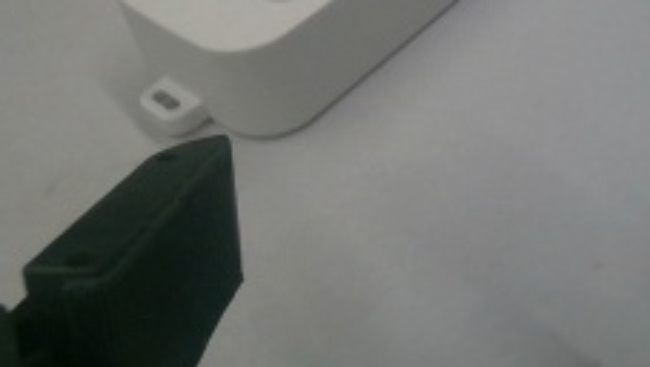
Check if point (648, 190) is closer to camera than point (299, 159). yes
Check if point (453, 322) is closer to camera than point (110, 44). yes
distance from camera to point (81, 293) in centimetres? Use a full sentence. Point (81, 293) sits 6.5 cm from the camera.
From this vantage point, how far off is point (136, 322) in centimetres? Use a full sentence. Along the camera's viewing axis, point (136, 322) is 7.1 cm out.
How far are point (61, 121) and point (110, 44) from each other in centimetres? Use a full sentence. The distance separating point (61, 121) and point (110, 44) is roughly 3.6 cm.
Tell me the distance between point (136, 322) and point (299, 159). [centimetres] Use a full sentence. As the crow flies, point (136, 322) to point (299, 159) is 10.0 cm.
